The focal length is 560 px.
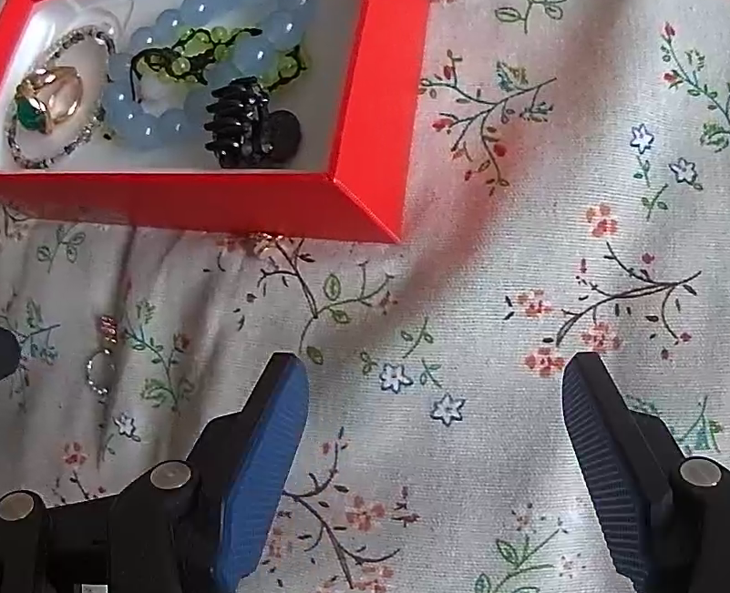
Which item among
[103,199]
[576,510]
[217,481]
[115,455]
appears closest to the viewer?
[217,481]

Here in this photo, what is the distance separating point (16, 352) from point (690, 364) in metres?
0.235

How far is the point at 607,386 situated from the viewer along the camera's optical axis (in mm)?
99

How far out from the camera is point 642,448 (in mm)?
81

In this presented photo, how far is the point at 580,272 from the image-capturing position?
0.158m

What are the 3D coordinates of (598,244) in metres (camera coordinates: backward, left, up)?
(-0.157, -0.070, 0.015)

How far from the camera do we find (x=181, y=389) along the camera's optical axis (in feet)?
0.623

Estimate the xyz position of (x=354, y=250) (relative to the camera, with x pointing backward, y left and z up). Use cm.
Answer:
(-17.8, 0.3, 1.5)

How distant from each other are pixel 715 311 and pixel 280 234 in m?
0.140

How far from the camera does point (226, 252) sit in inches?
7.45

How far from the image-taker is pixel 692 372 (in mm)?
146

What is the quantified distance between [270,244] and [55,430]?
0.127 meters

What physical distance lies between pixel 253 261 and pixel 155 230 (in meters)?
0.049

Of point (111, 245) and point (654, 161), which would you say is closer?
point (654, 161)

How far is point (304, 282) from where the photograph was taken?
0.180m

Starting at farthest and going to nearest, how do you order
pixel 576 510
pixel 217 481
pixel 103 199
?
pixel 103 199, pixel 576 510, pixel 217 481

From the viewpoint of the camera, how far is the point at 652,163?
15.6cm

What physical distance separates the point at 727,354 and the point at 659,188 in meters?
0.057

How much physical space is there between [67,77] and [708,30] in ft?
0.789

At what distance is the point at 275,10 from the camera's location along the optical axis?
151 millimetres

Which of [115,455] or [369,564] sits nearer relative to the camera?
[369,564]

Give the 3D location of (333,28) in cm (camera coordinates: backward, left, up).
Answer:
(-14.7, 1.1, 7.5)

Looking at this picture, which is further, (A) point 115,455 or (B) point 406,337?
(A) point 115,455
